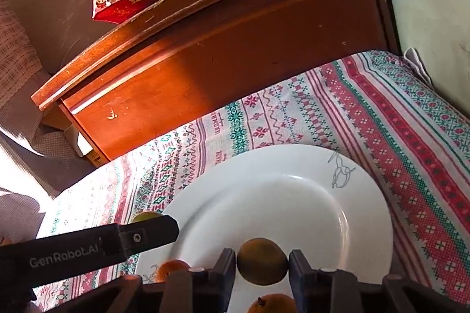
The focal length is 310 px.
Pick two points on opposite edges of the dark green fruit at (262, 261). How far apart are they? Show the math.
True size ~ 2.3 cm
Edges: (262, 238), (262, 285)
Apparent size = 285 - 238 = 47 px
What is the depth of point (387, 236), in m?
0.173
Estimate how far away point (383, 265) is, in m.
0.162
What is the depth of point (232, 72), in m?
0.349
